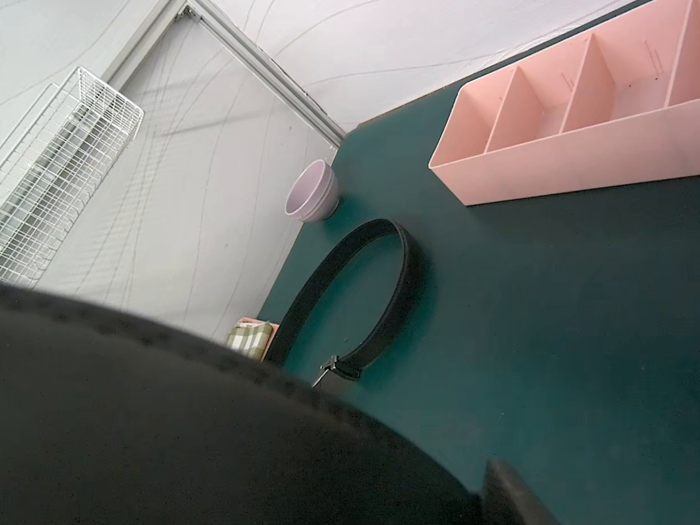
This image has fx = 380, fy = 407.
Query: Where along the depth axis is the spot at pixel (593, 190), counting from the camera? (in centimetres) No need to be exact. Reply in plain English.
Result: It's roughly 35 cm from the lens.
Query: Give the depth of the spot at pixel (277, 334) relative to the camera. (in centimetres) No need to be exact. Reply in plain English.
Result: Depth: 59 cm.
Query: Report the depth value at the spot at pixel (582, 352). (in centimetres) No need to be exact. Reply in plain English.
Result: It's roughly 28 cm from the lens.
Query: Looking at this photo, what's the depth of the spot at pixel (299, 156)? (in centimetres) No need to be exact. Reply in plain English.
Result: About 85 cm.
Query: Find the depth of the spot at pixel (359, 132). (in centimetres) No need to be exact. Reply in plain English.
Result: That's 83 cm.
